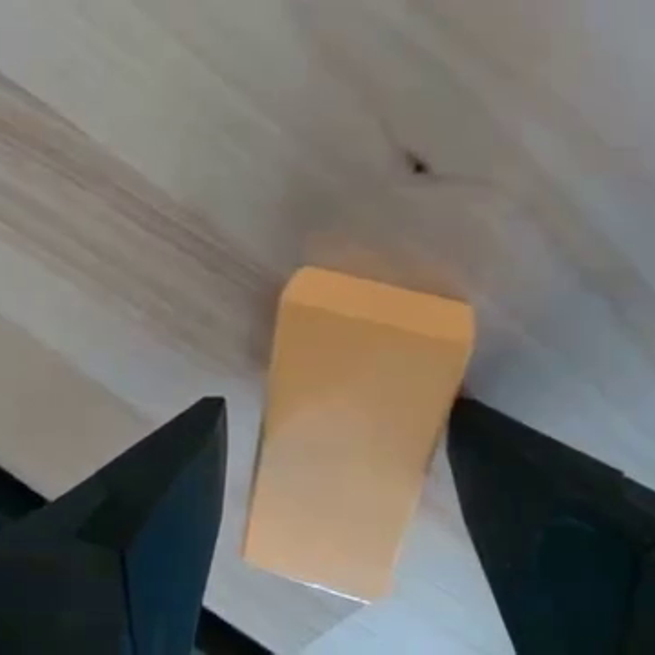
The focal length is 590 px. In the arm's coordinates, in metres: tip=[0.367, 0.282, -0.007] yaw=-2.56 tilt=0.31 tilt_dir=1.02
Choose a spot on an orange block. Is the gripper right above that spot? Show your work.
Orange block: pixel (355, 432)
Spot straight below the gripper: (345, 430)
Offset right in the image ≈ 0.003 m
Offset up in the image ≈ 0.006 m
Image right, in the arm's axes = (cos(yaw), sin(yaw)) = (cos(-2.56), sin(-2.56)) = (-0.836, -0.549)
Image up, in the arm's axes = (-sin(yaw), cos(yaw)) = (0.549, -0.836)
Move = offset right × image right + offset up × image up = 0.003 × (-0.836, -0.549) + 0.006 × (0.549, -0.836) = (0.001, -0.007) m
Target = tip + move = (0.367, 0.282) + (0.001, -0.007) = (0.368, 0.275) m
Length of the move = √(0.001² + (-0.007)²) = 0.007 m
Lined up (within 0.02 m)? 0.007 < 0.02, so yes
